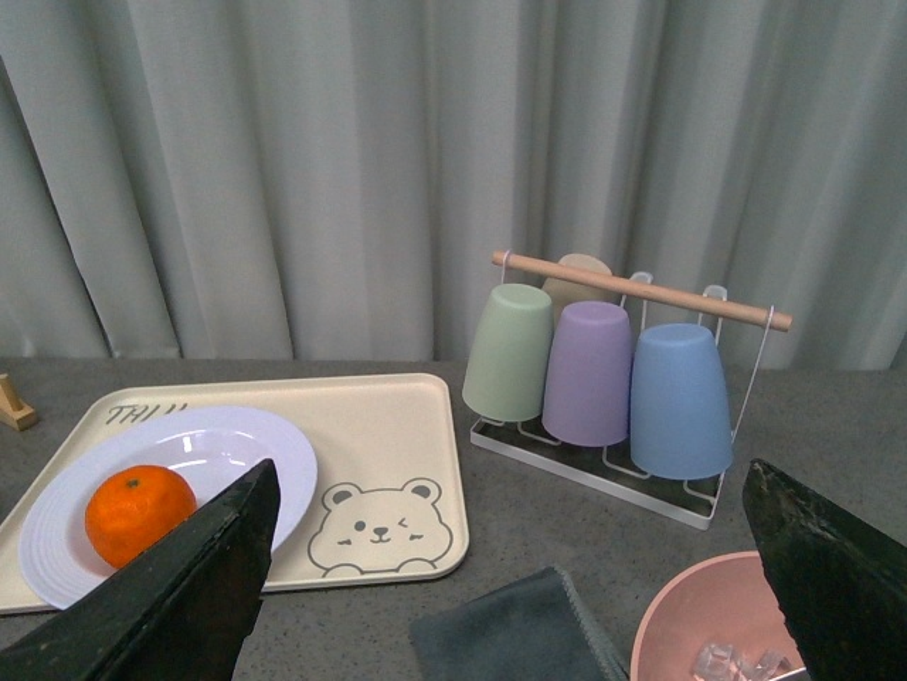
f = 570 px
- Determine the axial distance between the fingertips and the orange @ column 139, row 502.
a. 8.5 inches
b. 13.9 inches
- a.
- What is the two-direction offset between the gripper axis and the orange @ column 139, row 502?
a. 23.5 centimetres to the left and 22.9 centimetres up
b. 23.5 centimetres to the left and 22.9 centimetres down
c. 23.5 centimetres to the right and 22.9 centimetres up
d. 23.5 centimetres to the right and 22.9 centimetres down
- b.
